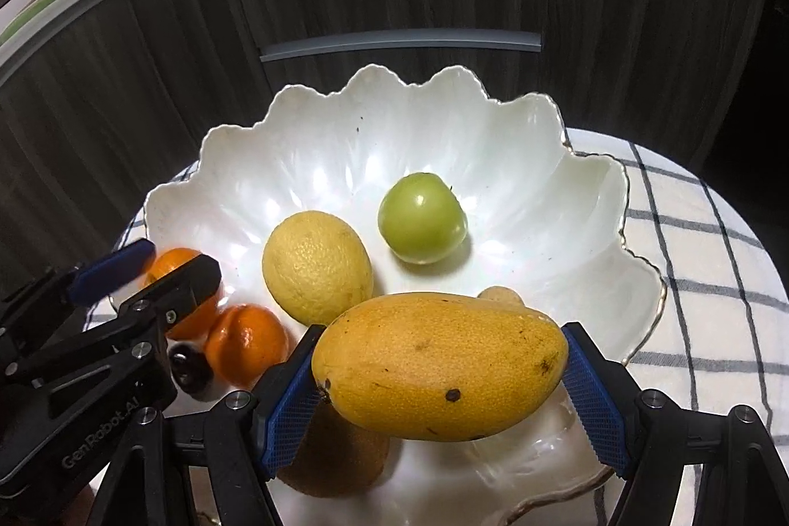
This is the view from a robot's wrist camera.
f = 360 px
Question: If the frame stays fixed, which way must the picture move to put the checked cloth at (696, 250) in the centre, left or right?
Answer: Left.

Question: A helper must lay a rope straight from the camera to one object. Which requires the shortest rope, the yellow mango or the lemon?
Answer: The yellow mango.

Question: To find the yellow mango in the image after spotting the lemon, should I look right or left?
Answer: Right.

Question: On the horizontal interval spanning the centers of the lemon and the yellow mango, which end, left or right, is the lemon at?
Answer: Left.

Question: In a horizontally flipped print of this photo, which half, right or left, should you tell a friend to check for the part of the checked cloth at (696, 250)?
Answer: Left.

